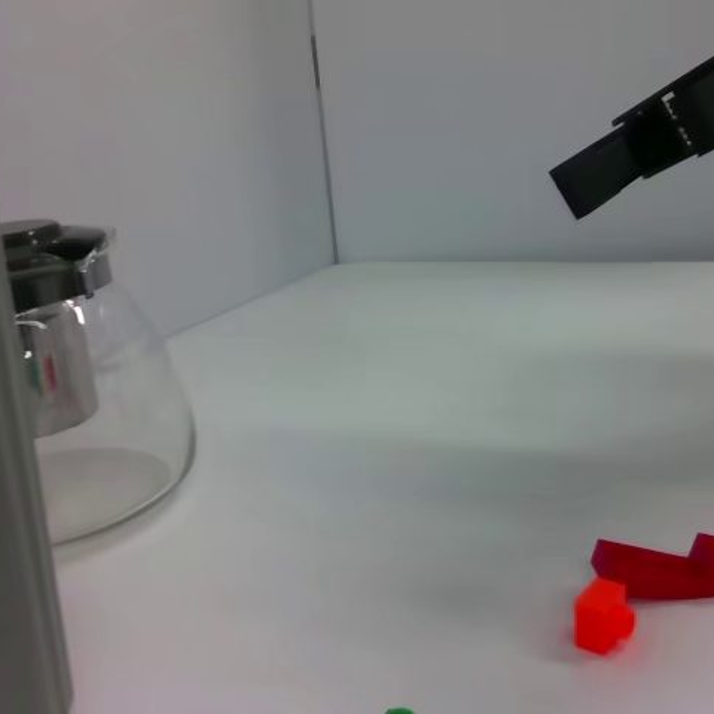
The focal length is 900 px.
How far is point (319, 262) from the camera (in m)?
0.84
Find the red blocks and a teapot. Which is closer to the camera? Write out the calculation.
Red blocks: at (604, 613), depth ≈ 26.3 cm
Teapot: at (91, 432), depth ≈ 36.4 cm
Depths: 26.3 < 36.4
Answer: red blocks
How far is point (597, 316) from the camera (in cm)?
60.5
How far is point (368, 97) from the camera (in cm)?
81.0
